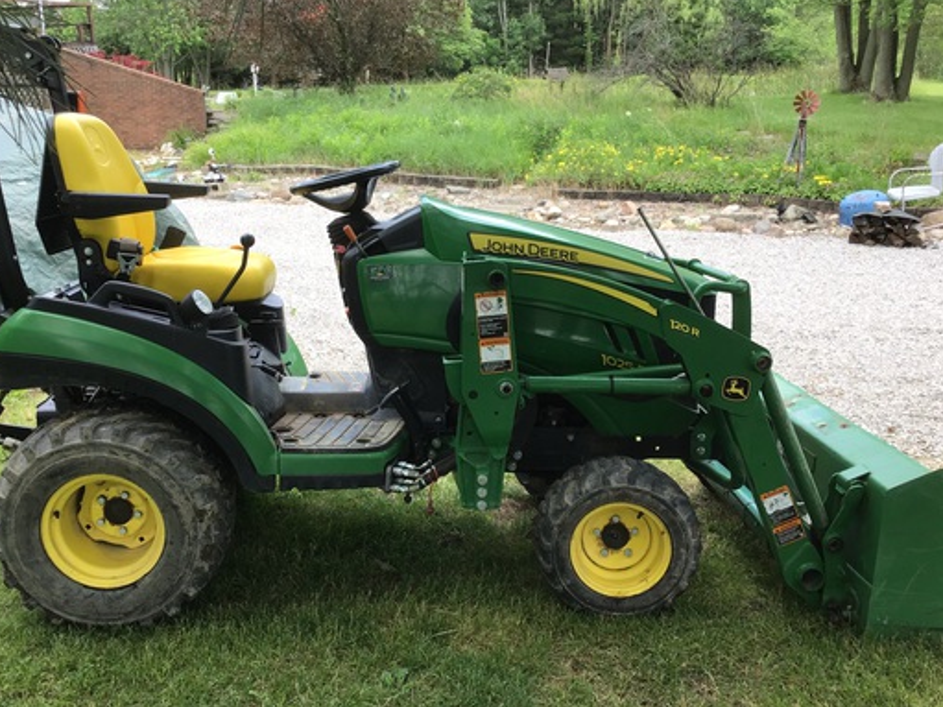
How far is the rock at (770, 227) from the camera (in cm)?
1118.0
